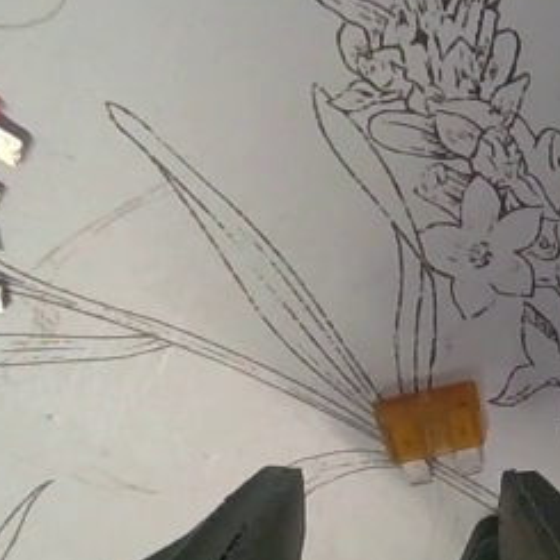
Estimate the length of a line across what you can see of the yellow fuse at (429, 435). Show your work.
Real span ≈ 1.8 cm
Edges: (387, 445), (483, 424)
Apparent span = √((483 - 387)² + (445 - 424)²) = 98 px
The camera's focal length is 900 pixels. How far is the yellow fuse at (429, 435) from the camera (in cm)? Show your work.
Distance from the camera = focal length × real span / apparent span = 900 × 1.8 / 98 = 16.5 cm
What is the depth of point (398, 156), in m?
0.15
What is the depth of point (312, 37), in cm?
13.8
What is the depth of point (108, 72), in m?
0.14
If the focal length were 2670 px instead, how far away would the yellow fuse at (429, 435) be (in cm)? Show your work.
Distance from the camera = focal length × real span / apparent span = 2670 × 1.8 / 98 = 49.0 cm
